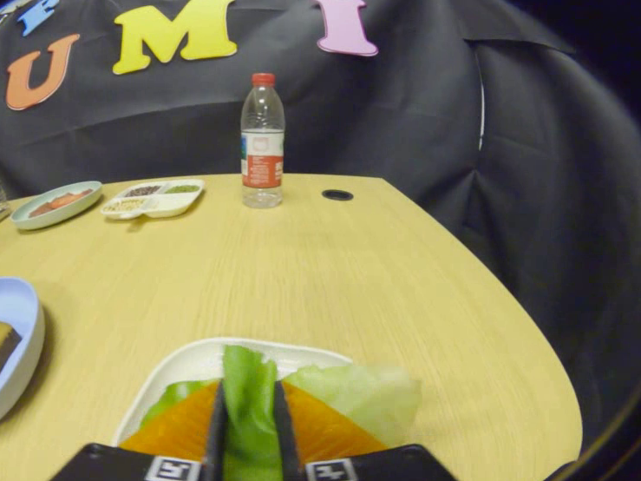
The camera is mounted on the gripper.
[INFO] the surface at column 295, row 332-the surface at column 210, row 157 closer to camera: The surface at column 295, row 332
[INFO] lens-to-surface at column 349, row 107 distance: 66.9 centimetres
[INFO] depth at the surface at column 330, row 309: 21.4 centimetres
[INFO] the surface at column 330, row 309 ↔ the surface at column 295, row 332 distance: 3.9 centimetres
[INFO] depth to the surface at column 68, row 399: 9.3 centimetres
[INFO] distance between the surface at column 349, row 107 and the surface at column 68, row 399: 82.1 centimetres
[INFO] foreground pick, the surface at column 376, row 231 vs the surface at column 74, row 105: The surface at column 376, row 231
